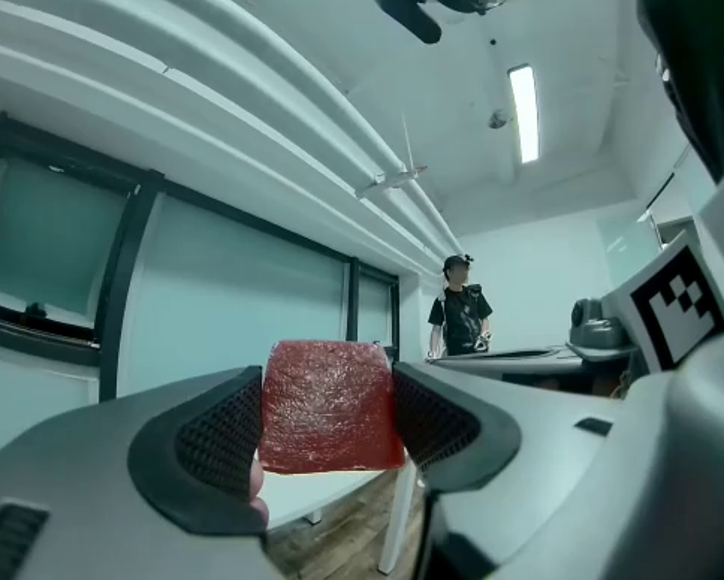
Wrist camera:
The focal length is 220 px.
Is point (453, 184) more remote from the camera than point (361, 82)? True or false?
True.

I want to know how far point (512, 136) is from the camera. Give it in centimetres. Don't use digits.
Two hundred thirteen centimetres.

Please determine whether point (214, 103) is closer to the camera than point (198, 299). True or false?
True.

Judging from the image, how far is point (198, 299) from point (453, 184)? Give it in centimetres. Don't use digits.
Three hundred fifty-four centimetres.

Can you tell how far point (507, 308) is from the camera? Give it in centimetres. Don't use digits.
Two hundred eighty-two centimetres.

How far into the scene is point (214, 196), counting from the camera? Give it in centimetres. Don't use digits.
One hundred one centimetres.

